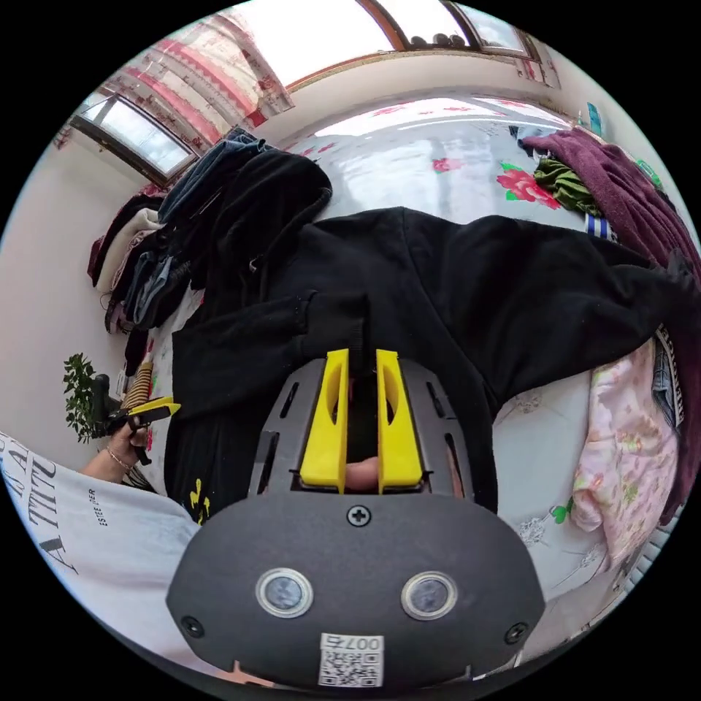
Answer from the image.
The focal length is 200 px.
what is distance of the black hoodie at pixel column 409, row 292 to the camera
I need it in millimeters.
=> 197 mm
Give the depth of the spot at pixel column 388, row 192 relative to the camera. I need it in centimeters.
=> 29.8 cm
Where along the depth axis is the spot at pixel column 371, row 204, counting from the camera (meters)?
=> 0.302 m
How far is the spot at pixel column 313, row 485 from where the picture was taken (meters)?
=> 0.059 m
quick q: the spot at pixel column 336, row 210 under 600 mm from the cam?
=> yes
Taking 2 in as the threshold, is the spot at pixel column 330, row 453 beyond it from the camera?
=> yes
